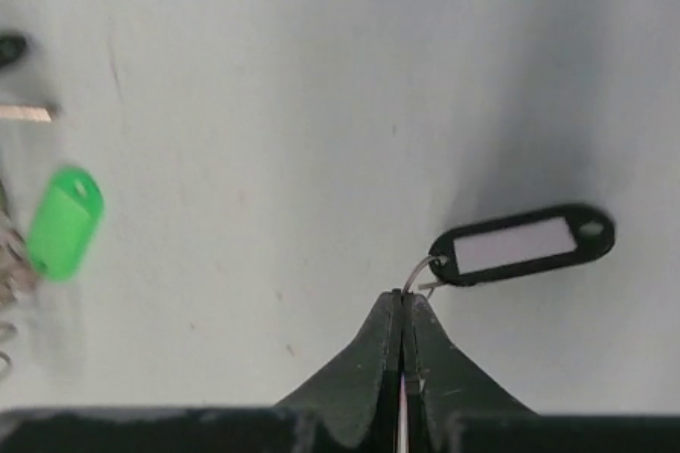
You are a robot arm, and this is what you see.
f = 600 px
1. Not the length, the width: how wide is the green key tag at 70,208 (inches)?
Around 0.9 inches
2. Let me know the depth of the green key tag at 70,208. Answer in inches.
Around 8.4 inches
